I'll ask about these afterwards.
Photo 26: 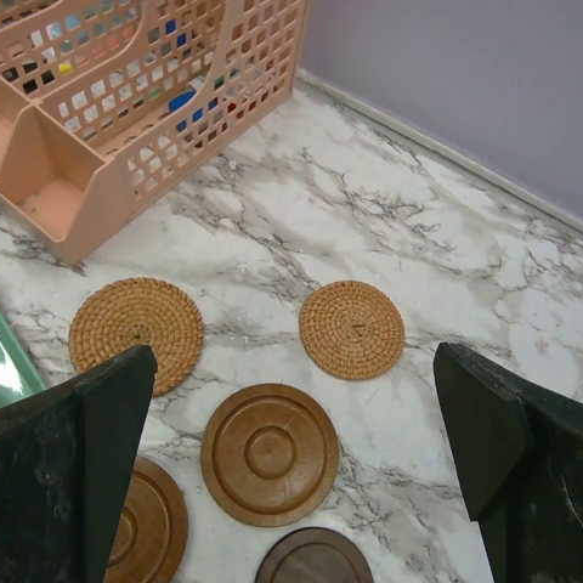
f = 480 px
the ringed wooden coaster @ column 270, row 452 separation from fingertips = 25.6 cm.
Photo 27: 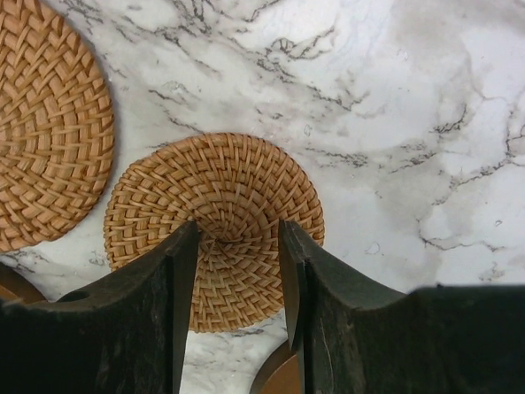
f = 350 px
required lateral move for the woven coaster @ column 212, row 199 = Left.
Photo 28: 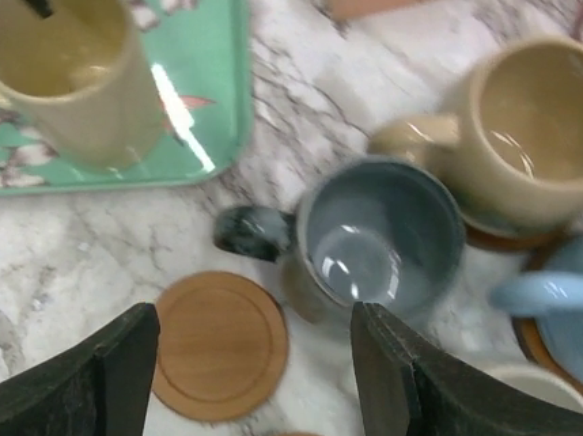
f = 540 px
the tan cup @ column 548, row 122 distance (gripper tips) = 25.8 cm.
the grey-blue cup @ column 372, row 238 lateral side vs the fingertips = Right.
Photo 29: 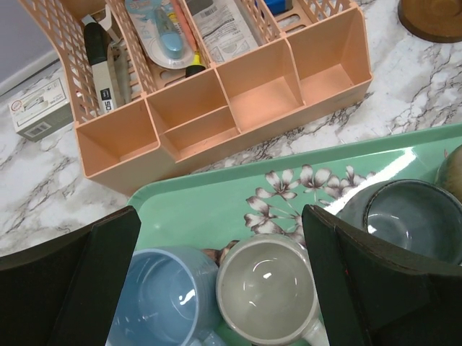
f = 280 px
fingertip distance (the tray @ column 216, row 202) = 18.9 cm.
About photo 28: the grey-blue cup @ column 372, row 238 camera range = 33.4 cm.
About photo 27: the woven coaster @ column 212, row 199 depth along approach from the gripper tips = 0.8 cm.
